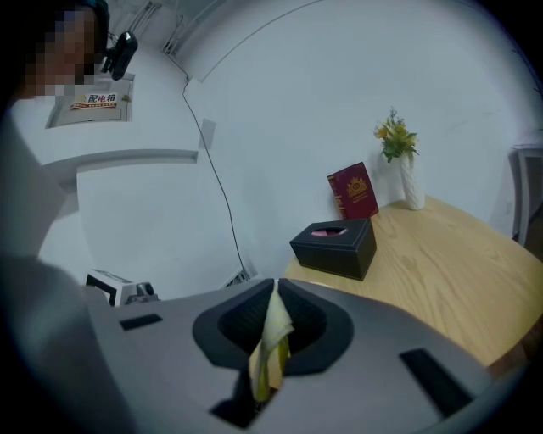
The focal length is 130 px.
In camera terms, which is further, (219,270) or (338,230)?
(219,270)

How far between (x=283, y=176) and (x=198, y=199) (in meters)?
0.498

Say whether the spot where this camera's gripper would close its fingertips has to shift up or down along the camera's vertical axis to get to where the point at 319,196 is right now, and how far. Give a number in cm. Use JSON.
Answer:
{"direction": "up", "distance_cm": 14.7}

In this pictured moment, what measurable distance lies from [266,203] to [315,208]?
0.266m

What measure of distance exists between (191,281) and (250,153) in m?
0.727

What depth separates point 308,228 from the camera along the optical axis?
413mm

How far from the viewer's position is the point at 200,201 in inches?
26.74

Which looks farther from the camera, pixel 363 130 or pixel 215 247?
pixel 215 247

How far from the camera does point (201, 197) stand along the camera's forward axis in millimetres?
692

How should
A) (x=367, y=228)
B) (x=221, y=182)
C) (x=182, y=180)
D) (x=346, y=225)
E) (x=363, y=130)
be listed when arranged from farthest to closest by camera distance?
(x=221, y=182), (x=182, y=180), (x=363, y=130), (x=346, y=225), (x=367, y=228)

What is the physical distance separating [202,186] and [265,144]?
1.502 ft

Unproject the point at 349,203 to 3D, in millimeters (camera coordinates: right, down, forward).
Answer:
(281, -49, 445)

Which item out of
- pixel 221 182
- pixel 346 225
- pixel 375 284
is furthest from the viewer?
pixel 221 182

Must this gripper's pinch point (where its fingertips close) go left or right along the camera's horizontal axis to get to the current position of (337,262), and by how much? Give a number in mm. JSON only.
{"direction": "right", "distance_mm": 147}

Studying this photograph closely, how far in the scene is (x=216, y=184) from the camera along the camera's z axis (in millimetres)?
819

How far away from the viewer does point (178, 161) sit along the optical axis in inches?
24.25

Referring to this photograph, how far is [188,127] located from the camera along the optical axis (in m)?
0.655

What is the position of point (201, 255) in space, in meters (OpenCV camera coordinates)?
(-0.376, 0.201, 0.580)

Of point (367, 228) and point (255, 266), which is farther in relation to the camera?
point (255, 266)

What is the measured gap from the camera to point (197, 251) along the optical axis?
568 mm

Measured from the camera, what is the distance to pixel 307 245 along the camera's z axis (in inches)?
12.85

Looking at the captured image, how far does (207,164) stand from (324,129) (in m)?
0.761

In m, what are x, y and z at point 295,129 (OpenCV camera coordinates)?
(0.095, -0.417, 0.542)

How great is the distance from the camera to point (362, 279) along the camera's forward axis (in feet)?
0.753

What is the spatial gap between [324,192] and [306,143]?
24.7 cm

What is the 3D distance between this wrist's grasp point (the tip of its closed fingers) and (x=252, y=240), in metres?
0.750

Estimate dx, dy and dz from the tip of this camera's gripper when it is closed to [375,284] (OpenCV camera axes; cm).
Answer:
(21.0, 8.7, 9.7)
